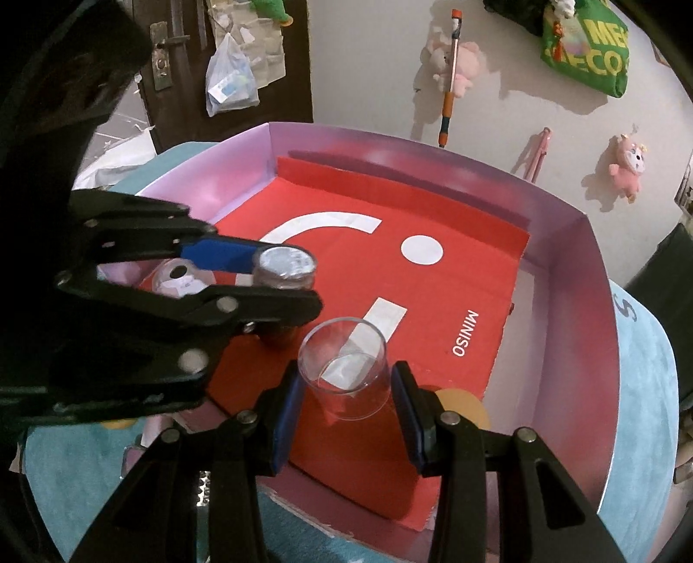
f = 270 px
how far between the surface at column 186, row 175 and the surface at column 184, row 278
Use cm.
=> About 11 centimeters.
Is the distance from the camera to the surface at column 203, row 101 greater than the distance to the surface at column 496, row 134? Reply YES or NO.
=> NO.
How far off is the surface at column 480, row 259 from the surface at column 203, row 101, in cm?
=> About 98 centimeters.
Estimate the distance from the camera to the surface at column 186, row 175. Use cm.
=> About 18 centimeters.
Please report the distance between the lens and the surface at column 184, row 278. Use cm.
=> About 15 centimeters.
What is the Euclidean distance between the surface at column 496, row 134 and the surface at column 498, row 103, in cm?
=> About 14 centimeters.
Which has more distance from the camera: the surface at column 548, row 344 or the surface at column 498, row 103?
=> The surface at column 498, row 103.
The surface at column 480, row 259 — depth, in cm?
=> About 18 centimeters.
